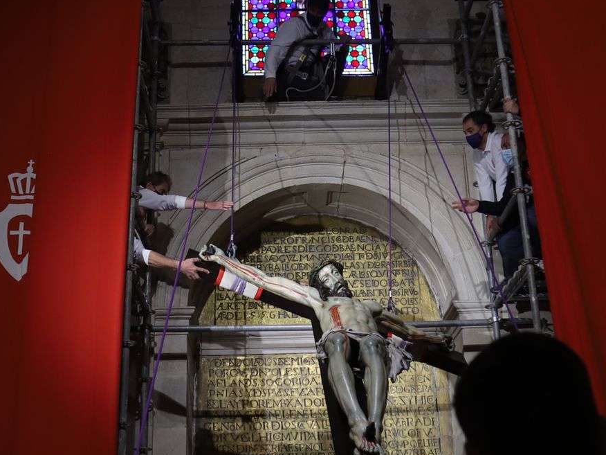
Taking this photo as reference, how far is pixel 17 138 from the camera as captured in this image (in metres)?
6.56

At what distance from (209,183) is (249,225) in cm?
59

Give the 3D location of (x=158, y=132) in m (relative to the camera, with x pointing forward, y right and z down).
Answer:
(8.03, -1.16, -0.76)

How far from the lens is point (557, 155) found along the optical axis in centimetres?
661

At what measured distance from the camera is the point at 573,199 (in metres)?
6.47

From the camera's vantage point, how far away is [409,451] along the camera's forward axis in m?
7.72

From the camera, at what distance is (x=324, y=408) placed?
7.78m

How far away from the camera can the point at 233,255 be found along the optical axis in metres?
7.30

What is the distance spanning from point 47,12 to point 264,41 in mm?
2028

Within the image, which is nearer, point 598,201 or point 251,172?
point 598,201

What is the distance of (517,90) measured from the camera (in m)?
7.16

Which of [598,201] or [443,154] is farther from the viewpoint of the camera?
[443,154]

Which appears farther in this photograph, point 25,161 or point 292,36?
point 292,36

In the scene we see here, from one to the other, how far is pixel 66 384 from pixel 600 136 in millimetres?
3747

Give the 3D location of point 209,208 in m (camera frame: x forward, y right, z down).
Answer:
(7.69, -0.72, -0.15)

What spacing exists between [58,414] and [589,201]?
138 inches

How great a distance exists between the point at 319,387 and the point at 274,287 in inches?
60.4

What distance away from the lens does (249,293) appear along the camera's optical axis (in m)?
6.57

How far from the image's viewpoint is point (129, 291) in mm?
6485

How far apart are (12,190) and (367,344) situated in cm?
244

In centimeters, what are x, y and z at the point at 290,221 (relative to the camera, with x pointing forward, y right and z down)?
(850, -11, -6)
